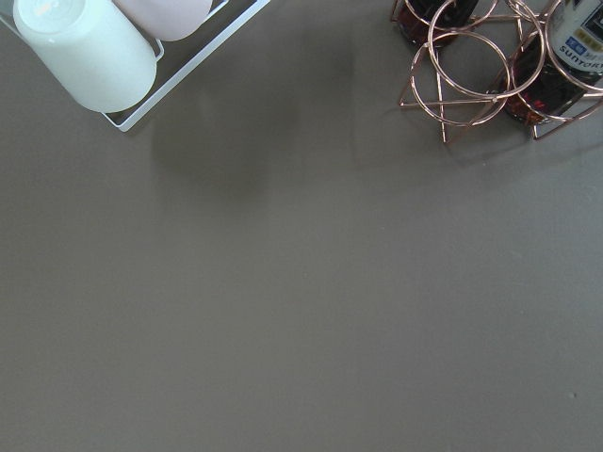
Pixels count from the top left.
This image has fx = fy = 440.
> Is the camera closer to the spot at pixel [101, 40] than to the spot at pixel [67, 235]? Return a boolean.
true
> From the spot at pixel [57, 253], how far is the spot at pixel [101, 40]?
222 mm
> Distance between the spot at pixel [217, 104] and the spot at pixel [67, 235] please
194 mm
